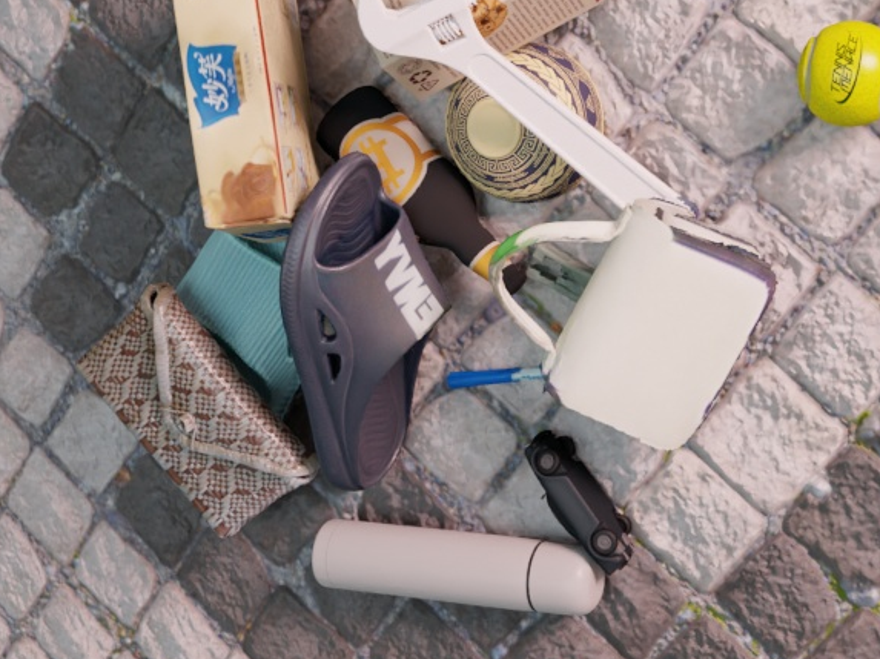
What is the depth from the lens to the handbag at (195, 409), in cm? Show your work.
Edge pixels: (120, 321), (273, 503)
Physical size across the view ≈ 18.0 cm
Apparent size = √((273 − 120)² + (503 − 321)²) = 238 px
Focal length ≈ 1410 px
Distance = focal length × physical size / apparent size = 1410 × 18.0 / 238 = 106.6 cm
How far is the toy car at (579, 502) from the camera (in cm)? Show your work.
Edge pixels: (534, 436), (625, 566)
Physical size across the view ≈ 11.4 cm
Apparent size = √((625 − 534)² + (566 − 436)²) = 159 px
Distance = focal length × physical size / apparent size = 1410 × 11.4 / 159 = 101.1 cm
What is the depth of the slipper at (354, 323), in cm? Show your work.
Edge pixels: (327, 169), (397, 453)
Physical size across the view ≈ 20.4 cm
Apparent size = √((397 − 327)² + (453 − 169)²) = 292 px
Distance = focal length × physical size / apparent size = 1410 × 20.4 / 292 = 98.5 cm
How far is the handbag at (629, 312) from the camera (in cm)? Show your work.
Edge pixels: (501, 244), (730, 374)
Physical size across the view ≈ 17.4 cm
Apparent size = √((730 − 501)² + (374 − 244)²) = 263 px
Distance = focal length × physical size / apparent size = 1410 × 17.4 / 263 = 93.3 cm
